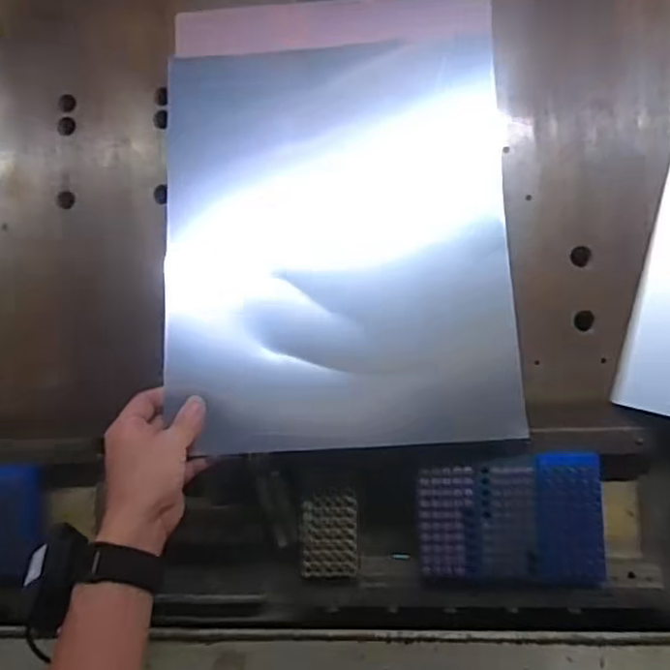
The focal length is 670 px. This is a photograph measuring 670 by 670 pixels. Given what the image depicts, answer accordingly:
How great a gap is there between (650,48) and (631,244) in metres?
0.196

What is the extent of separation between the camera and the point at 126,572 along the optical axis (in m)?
0.478

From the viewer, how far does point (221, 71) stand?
67.2 centimetres

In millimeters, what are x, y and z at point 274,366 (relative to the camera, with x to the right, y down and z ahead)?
(-54, 28, 599)

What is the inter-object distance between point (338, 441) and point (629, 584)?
0.978 ft

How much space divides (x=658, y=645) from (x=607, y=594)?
0.191 feet

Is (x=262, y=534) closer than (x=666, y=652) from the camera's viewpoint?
No

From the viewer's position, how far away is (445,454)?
624 mm

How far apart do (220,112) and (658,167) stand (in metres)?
0.430

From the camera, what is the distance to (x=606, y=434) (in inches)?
24.17

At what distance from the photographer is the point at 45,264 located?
70.3 centimetres

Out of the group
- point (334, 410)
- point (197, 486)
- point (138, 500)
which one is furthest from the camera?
point (197, 486)

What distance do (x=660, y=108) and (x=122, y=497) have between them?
1.979 ft

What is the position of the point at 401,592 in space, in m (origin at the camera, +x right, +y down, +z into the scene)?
(0.062, 0.239, 0.620)

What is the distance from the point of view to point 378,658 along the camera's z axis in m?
0.579

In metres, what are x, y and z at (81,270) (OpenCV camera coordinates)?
(-0.266, -0.068, 0.700)

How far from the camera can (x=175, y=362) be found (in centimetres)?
60.0

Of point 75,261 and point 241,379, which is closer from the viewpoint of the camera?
point 241,379

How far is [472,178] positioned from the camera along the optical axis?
65.5 cm

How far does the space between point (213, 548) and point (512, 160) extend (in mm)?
483

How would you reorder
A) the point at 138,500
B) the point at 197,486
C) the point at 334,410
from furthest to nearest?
the point at 197,486, the point at 334,410, the point at 138,500

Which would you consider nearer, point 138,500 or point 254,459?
point 138,500

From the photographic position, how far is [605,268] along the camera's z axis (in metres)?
0.639
